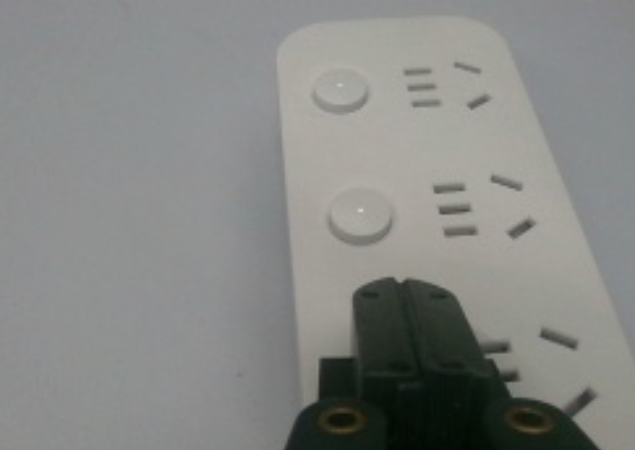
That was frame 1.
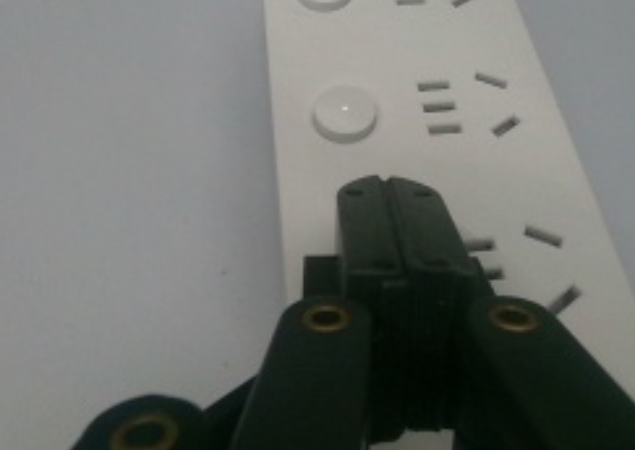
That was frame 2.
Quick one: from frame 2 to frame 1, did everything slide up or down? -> down
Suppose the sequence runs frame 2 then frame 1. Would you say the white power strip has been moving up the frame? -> no
